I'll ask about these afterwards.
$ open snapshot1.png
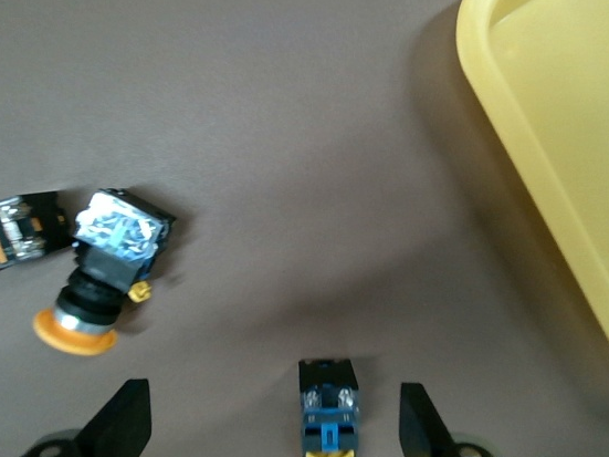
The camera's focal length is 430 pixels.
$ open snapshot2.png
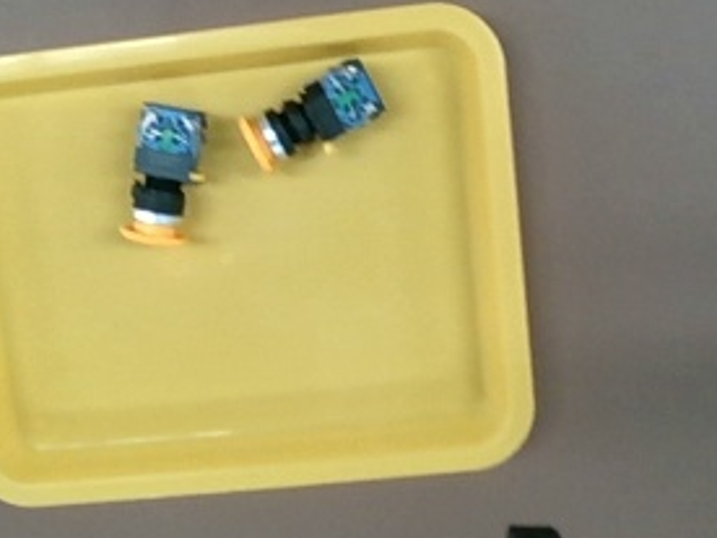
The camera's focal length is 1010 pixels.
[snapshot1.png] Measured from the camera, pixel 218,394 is 0.238 m away.
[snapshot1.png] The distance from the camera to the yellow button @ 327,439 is 0.208 m.
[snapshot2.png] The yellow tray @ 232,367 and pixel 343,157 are 0.143 m apart.
